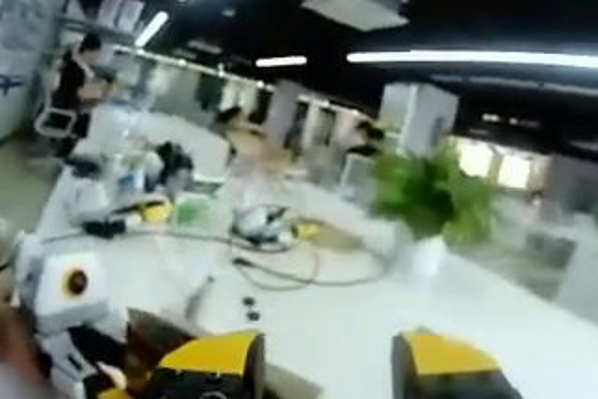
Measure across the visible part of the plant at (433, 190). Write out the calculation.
True span ≈ 20.4 cm
Edge pixels: (432, 235), (435, 152)
Apparent span = √((435 - 432)² + (235 - 152)²) = 83 px
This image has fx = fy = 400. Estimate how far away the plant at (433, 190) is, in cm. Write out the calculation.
Distance from the camera = focal length · true span / apparent span = 400 · 20.4 / 83 = 98.3 cm
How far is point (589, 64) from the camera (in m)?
3.501
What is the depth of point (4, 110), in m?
3.506
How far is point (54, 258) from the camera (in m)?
0.252
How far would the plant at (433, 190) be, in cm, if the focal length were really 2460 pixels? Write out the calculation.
Distance from the camera = focal length · true span / apparent span = 2460 · 20.4 / 83 = 604.6 cm
